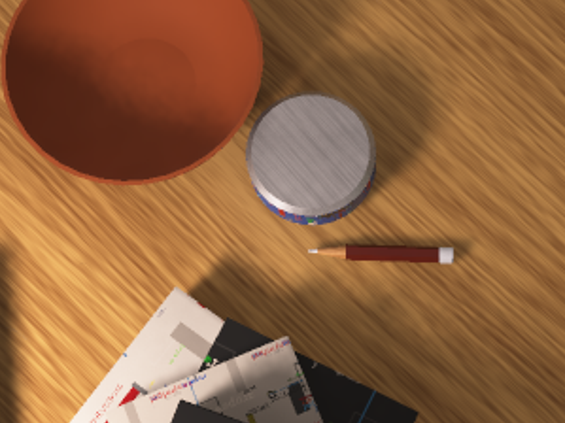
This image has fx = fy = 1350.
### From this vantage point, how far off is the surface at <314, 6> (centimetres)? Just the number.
94.7

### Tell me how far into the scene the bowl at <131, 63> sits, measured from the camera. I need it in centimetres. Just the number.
94.2

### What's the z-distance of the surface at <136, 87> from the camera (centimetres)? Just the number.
93.8

